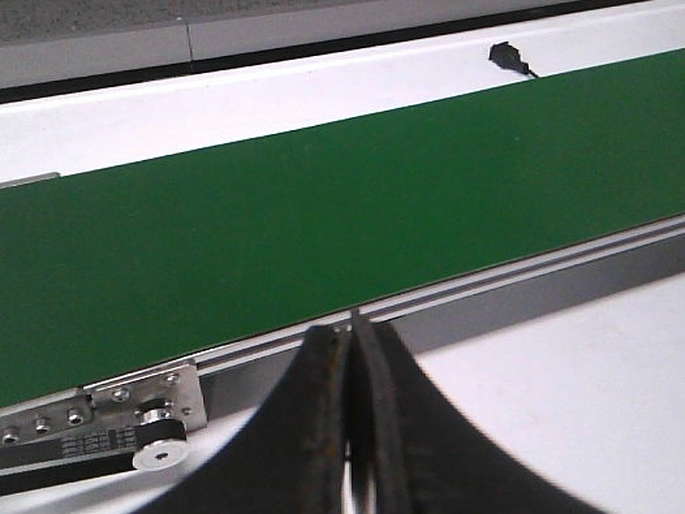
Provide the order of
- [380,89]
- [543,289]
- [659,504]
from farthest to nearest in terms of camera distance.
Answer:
[380,89] → [543,289] → [659,504]

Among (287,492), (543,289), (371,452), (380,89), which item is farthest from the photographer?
(380,89)

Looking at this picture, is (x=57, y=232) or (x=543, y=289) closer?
(x=57, y=232)

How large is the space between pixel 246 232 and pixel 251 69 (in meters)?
0.27

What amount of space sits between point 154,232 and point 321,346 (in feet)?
0.92

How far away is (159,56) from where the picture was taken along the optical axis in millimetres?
564

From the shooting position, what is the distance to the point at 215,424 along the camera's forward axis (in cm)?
36.9

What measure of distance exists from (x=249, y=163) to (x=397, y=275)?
12.7cm

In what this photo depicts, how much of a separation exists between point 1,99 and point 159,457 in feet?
1.25

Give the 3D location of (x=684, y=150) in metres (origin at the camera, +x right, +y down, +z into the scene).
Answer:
(0.228, -0.071, 0.425)

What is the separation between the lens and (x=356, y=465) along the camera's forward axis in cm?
11.2

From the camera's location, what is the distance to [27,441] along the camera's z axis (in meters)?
0.31

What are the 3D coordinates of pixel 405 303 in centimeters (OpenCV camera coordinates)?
(3.5, 2.6, 35.2)

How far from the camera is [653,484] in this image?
354 millimetres

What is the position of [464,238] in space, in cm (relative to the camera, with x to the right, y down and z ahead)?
(7.1, -1.1, 37.1)

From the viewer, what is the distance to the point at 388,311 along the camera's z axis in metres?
0.35

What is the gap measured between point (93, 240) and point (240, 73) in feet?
0.90

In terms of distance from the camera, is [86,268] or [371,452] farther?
[86,268]

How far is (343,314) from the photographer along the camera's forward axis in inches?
13.42

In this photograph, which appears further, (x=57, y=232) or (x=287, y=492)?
(x=57, y=232)

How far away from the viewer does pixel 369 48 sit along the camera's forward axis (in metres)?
0.61

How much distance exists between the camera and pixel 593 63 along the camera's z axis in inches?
24.06

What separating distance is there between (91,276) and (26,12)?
0.890 feet
